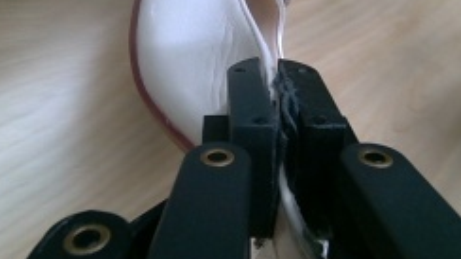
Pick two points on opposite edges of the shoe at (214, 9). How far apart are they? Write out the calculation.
Physical span ≈ 5.9 cm
Edge pixels: (136, 0), (282, 18)
Apparent span = √((282 − 136)² + (18 − 0)²) = 147 px
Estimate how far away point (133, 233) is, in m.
0.061
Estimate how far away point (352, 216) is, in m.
0.069
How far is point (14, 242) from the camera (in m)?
0.161
